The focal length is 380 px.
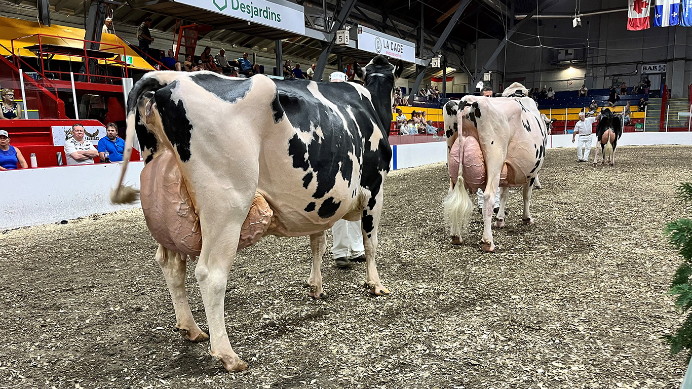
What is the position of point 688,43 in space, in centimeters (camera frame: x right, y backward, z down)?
(2410, -2697, -1060)

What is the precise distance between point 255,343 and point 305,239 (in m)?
2.61

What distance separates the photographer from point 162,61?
12.2 meters

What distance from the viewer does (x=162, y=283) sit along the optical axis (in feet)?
11.9

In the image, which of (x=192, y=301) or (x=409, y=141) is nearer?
(x=192, y=301)

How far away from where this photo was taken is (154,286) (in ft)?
11.7

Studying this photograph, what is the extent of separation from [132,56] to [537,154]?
12097mm

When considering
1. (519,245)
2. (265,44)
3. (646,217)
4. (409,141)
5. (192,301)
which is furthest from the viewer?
(265,44)

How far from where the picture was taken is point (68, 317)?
2.96 m

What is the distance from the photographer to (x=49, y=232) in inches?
215

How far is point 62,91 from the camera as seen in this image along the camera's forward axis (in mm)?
9250

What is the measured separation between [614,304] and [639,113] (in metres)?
28.2

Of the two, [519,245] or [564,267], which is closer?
[564,267]

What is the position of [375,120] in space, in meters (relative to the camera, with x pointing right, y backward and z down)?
(0.24, -3.10, -0.60)

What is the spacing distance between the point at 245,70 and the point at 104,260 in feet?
36.2

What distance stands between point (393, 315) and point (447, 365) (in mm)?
682

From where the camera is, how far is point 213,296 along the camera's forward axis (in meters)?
2.07

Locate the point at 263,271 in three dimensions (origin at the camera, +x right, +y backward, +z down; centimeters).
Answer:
(-83, -388, 78)

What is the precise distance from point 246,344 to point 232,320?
0.37 metres

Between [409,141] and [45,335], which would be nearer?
[45,335]

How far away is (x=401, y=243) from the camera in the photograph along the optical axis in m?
4.68

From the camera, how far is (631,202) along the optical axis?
6.29 metres

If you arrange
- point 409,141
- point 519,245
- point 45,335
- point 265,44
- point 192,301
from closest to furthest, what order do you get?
point 45,335 < point 192,301 < point 519,245 < point 409,141 < point 265,44
